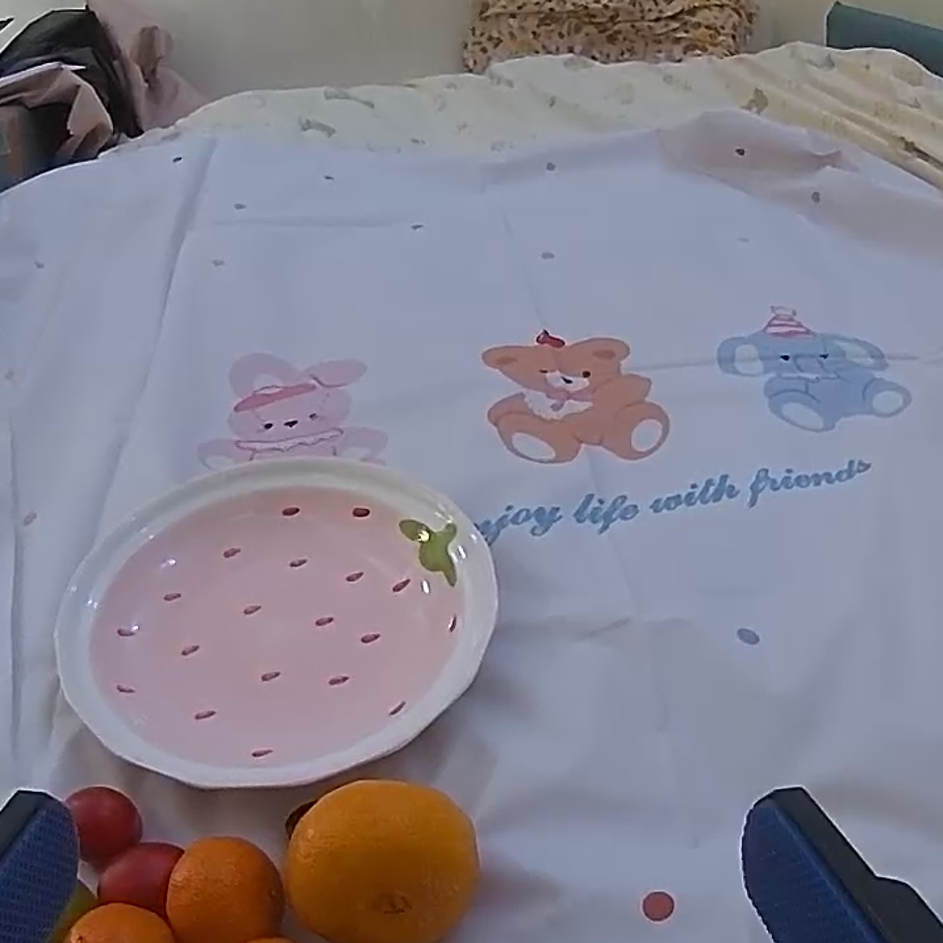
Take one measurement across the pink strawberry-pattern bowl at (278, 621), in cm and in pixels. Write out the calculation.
True size ≈ 19.6 cm
Edge pixels: (57, 660), (495, 587)
Size in the image = √((495 - 57)² + (660 - 587)²) = 444 px
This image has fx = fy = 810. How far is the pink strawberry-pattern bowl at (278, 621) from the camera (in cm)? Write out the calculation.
Distance from the camera = focal length × true size / size in the image = 810 × 19.6 / 444 = 35.8 cm
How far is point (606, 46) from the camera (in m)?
1.392
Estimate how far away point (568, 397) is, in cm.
46.8
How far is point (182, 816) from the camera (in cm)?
29.8
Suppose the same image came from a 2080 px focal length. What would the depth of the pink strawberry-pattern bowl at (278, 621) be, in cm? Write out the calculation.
Distance from the camera = focal length × true size / size in the image = 2080 × 19.6 / 444 = 91.8 cm
